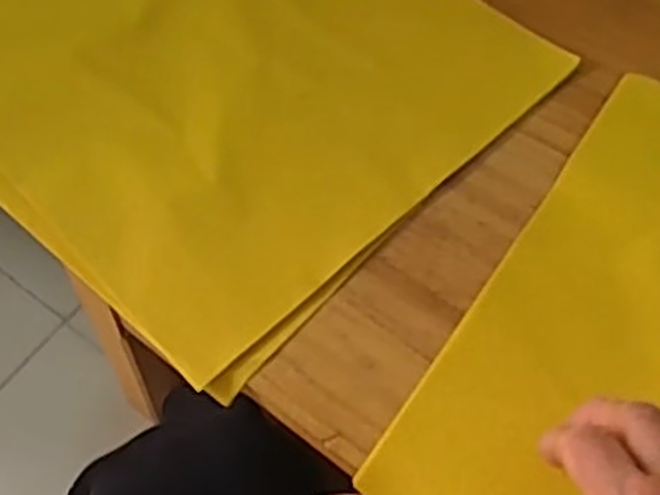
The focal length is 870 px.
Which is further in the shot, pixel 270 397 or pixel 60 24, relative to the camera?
pixel 60 24

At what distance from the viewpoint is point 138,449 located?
0.451 m

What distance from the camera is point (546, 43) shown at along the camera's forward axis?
0.530 metres

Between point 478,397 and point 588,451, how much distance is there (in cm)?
7.6

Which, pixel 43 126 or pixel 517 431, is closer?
pixel 517 431

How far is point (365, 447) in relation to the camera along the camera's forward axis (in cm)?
40.9

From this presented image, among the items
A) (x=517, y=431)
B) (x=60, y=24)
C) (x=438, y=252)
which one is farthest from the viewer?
(x=60, y=24)

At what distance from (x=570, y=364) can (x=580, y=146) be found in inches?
5.18

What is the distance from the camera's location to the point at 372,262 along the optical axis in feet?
1.506

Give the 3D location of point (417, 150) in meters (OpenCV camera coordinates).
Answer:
(0.048, -0.055, 0.494)

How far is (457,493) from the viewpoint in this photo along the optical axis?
0.398 m

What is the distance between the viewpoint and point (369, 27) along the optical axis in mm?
539

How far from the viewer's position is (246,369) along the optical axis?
0.426 meters

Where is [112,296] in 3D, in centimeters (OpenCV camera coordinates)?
(-11.3, 2.5, 44.0)

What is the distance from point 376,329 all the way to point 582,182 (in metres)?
0.142

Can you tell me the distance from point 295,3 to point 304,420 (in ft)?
0.894

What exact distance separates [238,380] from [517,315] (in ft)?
0.462

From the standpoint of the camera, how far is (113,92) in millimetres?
508

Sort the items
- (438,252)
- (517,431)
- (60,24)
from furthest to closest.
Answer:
(60,24), (438,252), (517,431)

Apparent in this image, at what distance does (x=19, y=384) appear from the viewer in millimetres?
889

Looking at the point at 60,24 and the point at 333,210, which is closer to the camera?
the point at 333,210

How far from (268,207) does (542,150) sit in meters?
0.156

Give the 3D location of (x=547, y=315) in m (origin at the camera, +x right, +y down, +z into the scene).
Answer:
(0.105, 0.032, 0.441)
